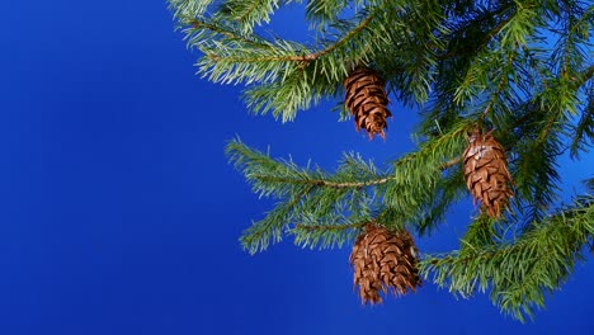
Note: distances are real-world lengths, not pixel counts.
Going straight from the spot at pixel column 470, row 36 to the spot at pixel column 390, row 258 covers 0.2 m.
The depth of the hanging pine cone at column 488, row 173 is 1.1 m.
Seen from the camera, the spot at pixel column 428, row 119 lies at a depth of 1.4 m.
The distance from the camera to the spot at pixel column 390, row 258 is 1.2 m.
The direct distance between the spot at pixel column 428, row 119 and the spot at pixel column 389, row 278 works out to 0.2 m.
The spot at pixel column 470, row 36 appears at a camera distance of 1.3 m.
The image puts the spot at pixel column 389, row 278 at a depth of 1.2 m.
